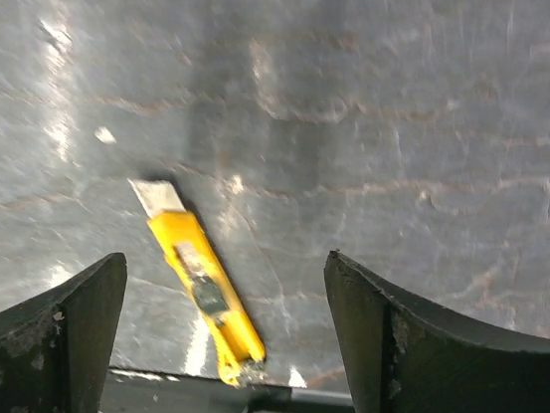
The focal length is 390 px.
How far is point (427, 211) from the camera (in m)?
0.20
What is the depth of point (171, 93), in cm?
16.7
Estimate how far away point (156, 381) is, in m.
0.25
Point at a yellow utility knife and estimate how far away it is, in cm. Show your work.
Position in the image: (177, 230)
Edges: (182, 283), (220, 265)
Span in pixels = √((220 − 182)² + (283 − 265)²) = 42 px
Real span ≈ 2.2 cm
Depth = focal length × real span / span in pixels = 390 × 2.2 / 42 = 20.4 cm
